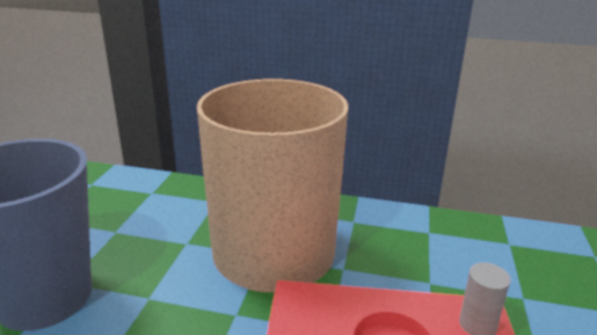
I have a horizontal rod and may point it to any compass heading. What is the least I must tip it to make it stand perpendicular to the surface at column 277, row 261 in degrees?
1 degree
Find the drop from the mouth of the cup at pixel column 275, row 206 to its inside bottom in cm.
9.3 centimeters
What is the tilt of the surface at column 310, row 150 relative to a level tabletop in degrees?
89 degrees
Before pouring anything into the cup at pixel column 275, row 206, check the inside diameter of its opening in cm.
7.9 centimeters
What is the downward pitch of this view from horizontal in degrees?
29 degrees
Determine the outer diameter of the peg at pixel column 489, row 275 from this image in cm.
1.8 centimeters
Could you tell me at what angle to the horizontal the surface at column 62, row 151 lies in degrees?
81 degrees
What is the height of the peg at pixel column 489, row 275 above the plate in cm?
3.1 centimeters
